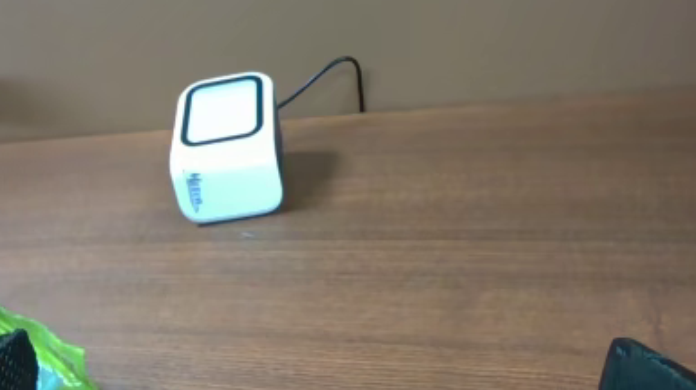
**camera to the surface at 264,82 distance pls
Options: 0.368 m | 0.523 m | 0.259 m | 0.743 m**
0.523 m

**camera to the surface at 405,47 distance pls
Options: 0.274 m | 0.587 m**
0.587 m

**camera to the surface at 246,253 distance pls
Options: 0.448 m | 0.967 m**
0.448 m

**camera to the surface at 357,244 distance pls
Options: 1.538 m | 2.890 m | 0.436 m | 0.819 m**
0.436 m

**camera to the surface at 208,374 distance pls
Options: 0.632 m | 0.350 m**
0.350 m

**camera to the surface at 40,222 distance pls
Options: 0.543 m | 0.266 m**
0.543 m

